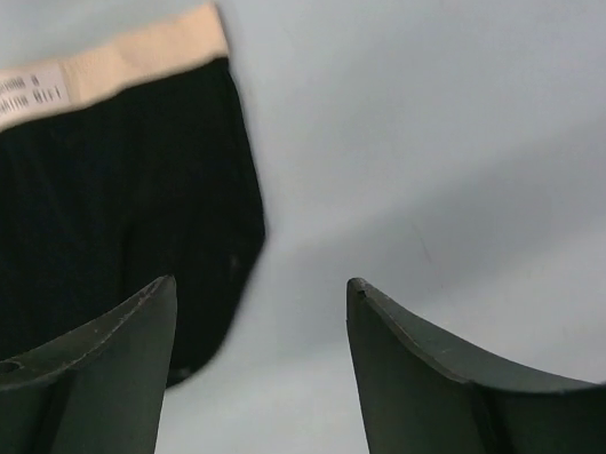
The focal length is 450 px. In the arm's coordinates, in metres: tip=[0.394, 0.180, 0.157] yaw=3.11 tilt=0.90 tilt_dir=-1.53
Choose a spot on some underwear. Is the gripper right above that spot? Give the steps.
Underwear: at (58, 184)
Where the gripper would land: (283, 263)
Gap right in the image: about -0.154 m
Gap up in the image: about 0.054 m
Image right, in the arm's axes = (cos(yaw), sin(yaw)) = (cos(3.11), sin(3.11)) = (-1.000, 0.032)
Image up, in the arm's axes = (-sin(yaw), cos(yaw)) = (-0.032, -1.000)
Move = gap right * image right + gap up * image up = -0.154 * (-1.000, 0.032) + 0.054 * (-0.032, -1.000) = (0.152, -0.059) m
Goal = tip + move = (0.394, 0.180) + (0.152, -0.059) = (0.546, 0.121) m
Distance to move = sqrt(0.152^2 + (-0.059)^2) = 0.163 m
Lined up (within 0.02 m)? 0.163 >= 0.02, so no
